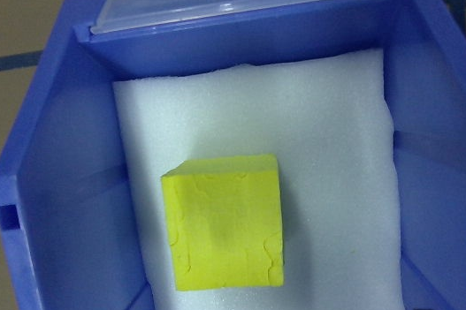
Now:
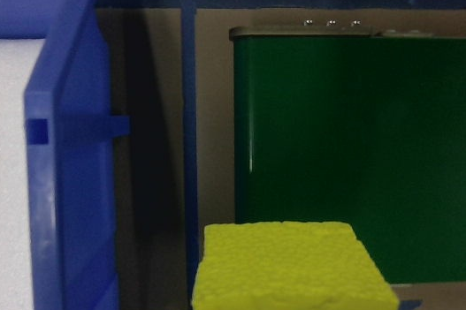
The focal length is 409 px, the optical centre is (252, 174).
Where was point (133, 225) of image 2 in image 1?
hidden
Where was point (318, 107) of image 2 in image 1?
out of view
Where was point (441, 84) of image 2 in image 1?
out of view
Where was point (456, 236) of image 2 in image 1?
out of view
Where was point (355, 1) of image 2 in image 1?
out of view
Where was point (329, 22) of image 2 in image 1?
out of view
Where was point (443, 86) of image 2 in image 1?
out of view
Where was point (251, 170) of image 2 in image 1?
out of view
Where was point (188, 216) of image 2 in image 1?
out of view
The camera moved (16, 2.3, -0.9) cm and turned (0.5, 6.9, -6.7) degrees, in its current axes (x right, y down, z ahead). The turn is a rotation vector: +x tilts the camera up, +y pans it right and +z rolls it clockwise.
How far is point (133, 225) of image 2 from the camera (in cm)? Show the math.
Same point in image 1: hidden, so can't triangulate
Estimated depth ~ 31.3 cm
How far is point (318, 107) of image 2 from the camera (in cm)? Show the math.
Same point in image 1: out of view, so can't triangulate
Estimated depth ~ 23.8 cm
